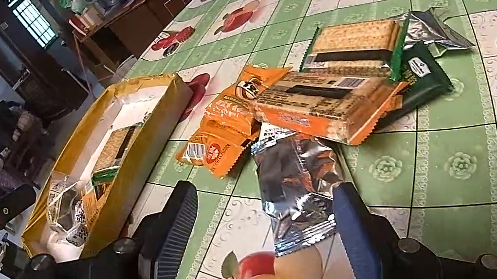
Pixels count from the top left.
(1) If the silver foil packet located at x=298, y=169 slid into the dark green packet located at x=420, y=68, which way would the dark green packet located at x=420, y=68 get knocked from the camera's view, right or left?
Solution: Right.
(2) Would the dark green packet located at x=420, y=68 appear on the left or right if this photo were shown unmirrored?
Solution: Right.
